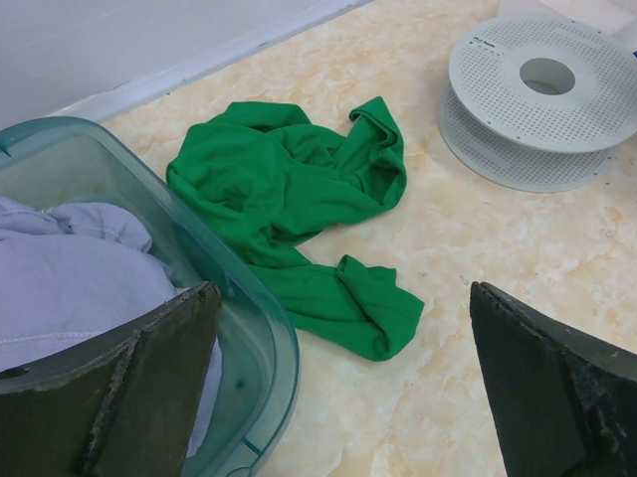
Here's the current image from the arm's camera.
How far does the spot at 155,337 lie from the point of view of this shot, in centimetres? around 10.3 cm
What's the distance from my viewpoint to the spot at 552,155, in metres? around 0.444 m
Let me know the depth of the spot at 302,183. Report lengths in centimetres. around 39.4 cm
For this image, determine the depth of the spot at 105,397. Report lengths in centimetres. around 8.2 cm
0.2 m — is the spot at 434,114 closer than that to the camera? no
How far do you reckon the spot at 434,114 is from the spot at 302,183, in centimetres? around 20.0 cm
